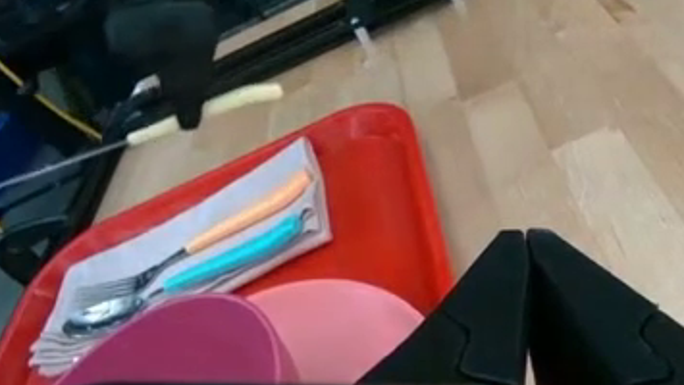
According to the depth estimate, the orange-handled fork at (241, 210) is 50.4 cm from the camera.
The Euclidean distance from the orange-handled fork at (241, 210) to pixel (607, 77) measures 29.5 cm.
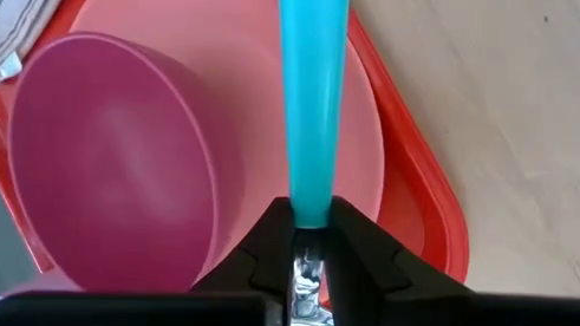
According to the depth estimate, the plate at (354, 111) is 19.1 cm from the camera.
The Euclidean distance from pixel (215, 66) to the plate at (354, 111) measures 9.1 cm.
